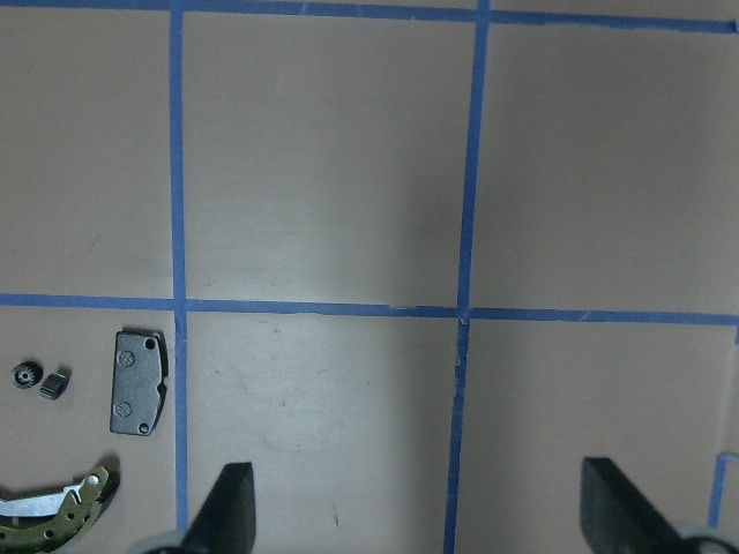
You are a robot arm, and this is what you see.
**Question:** Estimate the distance from the camera to the surface at 337,194.
[A] 438 millimeters [B] 649 millimeters
**Answer:** A

**Question:** What's the camera depth reading for the surface at 183,104?
[A] 660 millimeters [B] 426 millimeters
**Answer:** B

**Question:** For this image, determine the depth of the surface at 498,187.
[A] 224 millimeters [B] 861 millimeters [C] 439 millimeters [D] 114 millimeters
**Answer:** C

**Question:** How far off is the surface at 81,462 from whoever took this picture?
[A] 869 millimeters [B] 468 millimeters
**Answer:** B

**Question:** What distance is the surface at 204,155 from the camera at?
[A] 432 millimeters [B] 847 millimeters [C] 1185 millimeters [D] 605 millimeters
**Answer:** A

**Question:** The surface at 285,320 is how far from the camera?
[A] 673 millimeters [B] 453 millimeters
**Answer:** B

